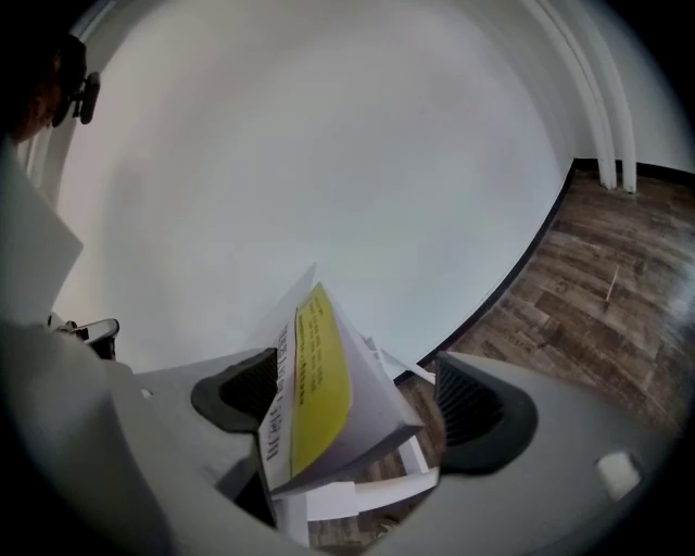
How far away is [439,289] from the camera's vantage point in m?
0.57

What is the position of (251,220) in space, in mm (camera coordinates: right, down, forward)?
(-274, -147, 408)

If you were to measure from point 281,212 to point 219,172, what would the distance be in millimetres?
222

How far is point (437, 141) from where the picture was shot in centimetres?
37.8

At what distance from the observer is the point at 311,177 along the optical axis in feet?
1.27

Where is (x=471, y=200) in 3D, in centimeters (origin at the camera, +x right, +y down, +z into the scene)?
(41.5, -24.9, 45.6)

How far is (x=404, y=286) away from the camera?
547 millimetres

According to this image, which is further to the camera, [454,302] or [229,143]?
[454,302]

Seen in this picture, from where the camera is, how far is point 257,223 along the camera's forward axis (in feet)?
1.35

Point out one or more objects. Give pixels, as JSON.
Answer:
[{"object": "book", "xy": [327, 402]}]

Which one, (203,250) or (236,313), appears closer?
(203,250)

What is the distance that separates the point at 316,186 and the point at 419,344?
2.458 ft

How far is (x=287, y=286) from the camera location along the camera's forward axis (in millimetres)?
492

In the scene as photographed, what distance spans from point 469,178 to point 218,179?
2.522 feet

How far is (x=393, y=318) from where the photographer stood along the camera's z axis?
0.60 metres

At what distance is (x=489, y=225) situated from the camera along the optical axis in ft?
1.63

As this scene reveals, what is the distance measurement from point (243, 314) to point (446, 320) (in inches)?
32.24

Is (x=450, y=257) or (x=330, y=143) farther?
(x=450, y=257)
